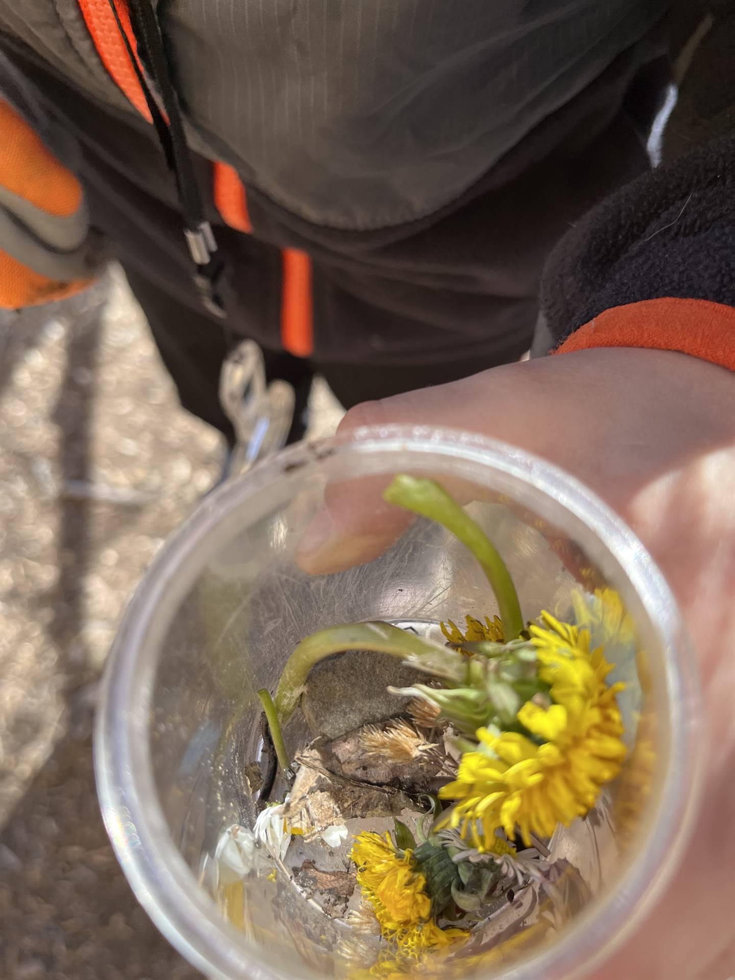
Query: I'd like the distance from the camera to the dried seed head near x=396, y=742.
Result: approx. 6.6 inches
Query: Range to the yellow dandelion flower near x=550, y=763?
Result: approx. 5.5 inches
